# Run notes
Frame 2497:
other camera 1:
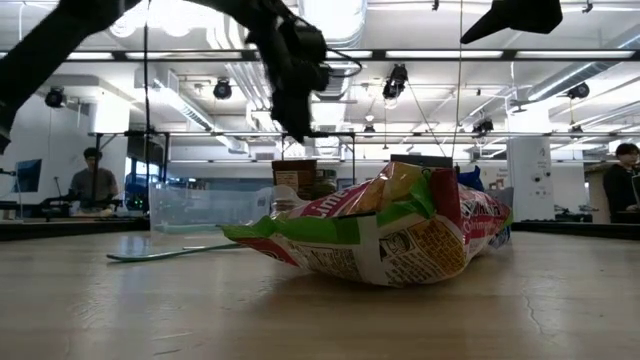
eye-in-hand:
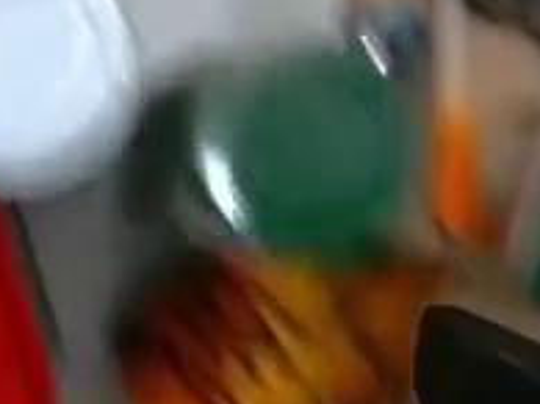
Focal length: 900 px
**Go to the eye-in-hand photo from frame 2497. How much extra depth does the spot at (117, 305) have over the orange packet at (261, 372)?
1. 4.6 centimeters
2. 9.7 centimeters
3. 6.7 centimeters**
1

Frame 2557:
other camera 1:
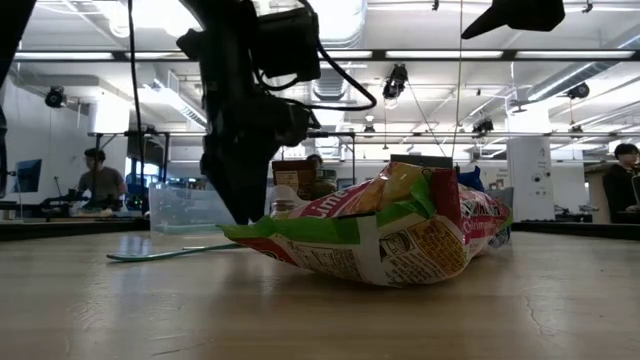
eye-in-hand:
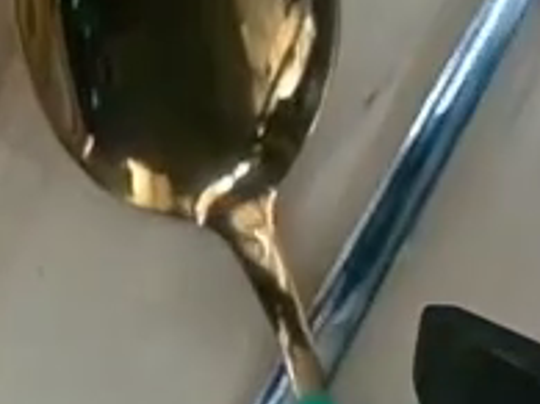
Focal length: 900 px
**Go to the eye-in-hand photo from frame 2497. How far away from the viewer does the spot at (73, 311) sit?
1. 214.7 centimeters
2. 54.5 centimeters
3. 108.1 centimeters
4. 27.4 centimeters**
4

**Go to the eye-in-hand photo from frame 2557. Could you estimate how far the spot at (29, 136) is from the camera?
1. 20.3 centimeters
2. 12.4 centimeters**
2

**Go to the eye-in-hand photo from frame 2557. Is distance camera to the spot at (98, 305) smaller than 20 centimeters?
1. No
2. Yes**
2

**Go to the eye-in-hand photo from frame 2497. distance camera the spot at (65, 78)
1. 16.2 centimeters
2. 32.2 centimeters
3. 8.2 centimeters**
1

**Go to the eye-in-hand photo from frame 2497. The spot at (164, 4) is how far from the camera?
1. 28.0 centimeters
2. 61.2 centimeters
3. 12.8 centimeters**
1

